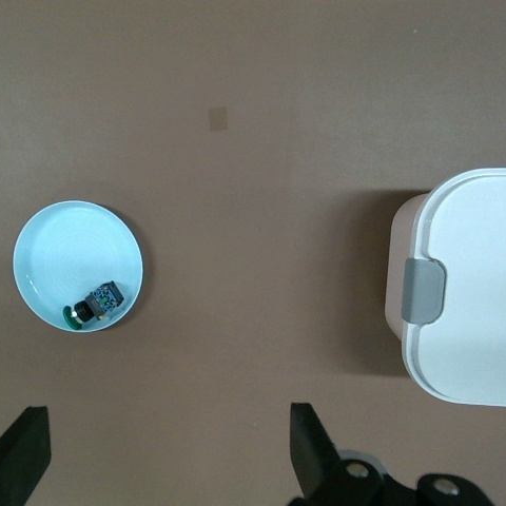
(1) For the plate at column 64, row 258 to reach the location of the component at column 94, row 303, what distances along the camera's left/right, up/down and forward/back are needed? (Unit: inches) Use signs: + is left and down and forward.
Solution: [-2.0, 2.4, -1.1]
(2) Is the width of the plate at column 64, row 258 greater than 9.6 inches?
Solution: no
